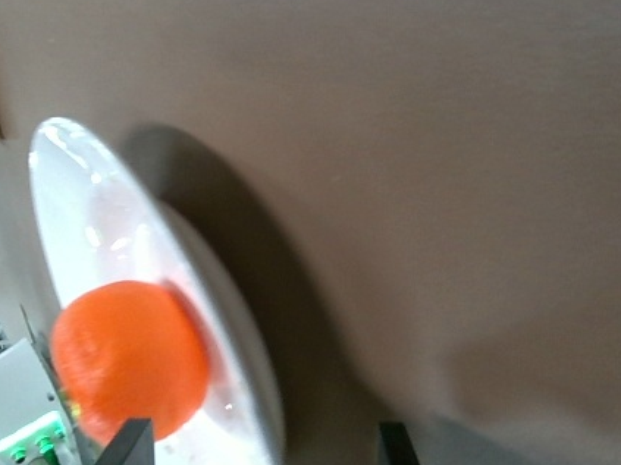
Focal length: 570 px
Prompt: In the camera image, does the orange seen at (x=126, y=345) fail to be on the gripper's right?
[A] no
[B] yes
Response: B

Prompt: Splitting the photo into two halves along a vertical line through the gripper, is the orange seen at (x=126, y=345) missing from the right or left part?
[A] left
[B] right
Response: B

